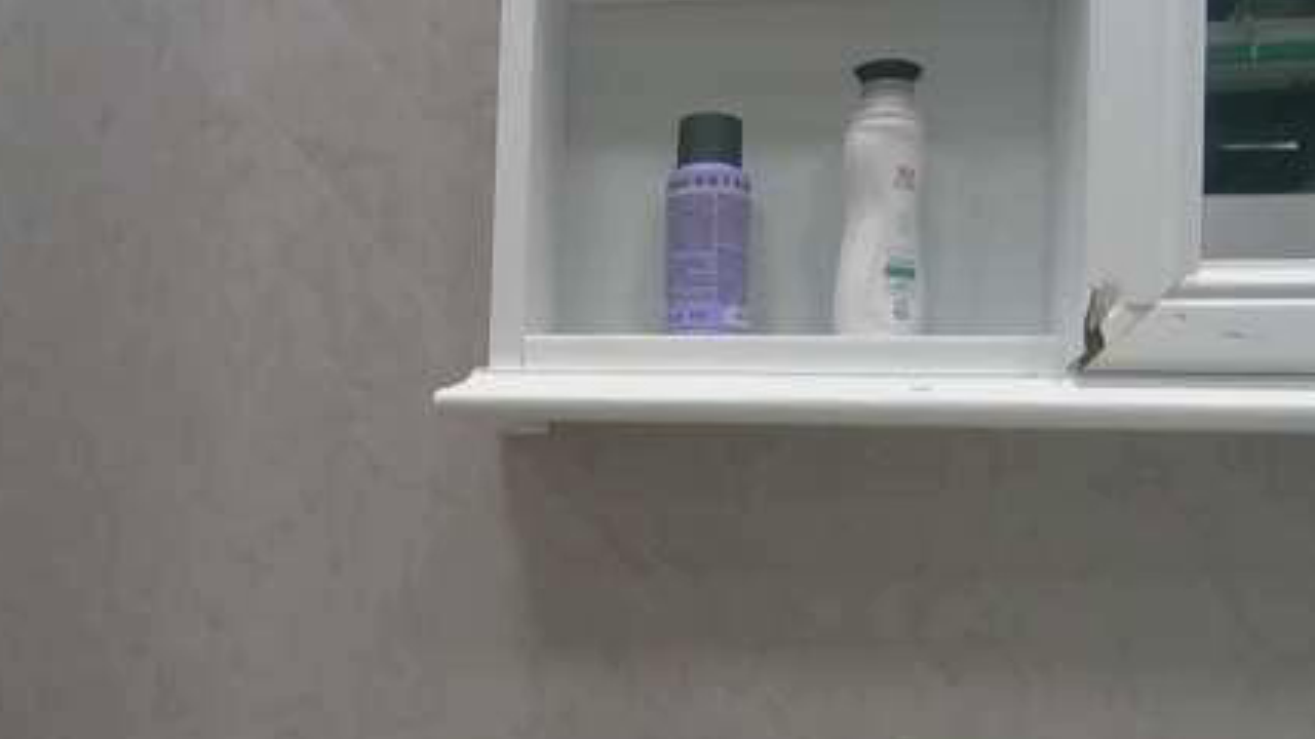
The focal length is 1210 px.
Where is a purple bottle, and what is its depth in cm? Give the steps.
Location: (706, 183)
Opposite edges: (666, 223), (749, 223)
Size in pixels = 749 - 666 = 83 px
Actual size ≈ 4.2 cm
Distance from the camera = focal length * actual size / size in pixels = 1210 * 4.2 / 83 = 61.2 cm
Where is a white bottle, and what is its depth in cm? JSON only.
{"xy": [876, 297], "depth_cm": 60.0}
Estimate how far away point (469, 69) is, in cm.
70.8
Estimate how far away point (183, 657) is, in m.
0.739
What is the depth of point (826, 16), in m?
0.660
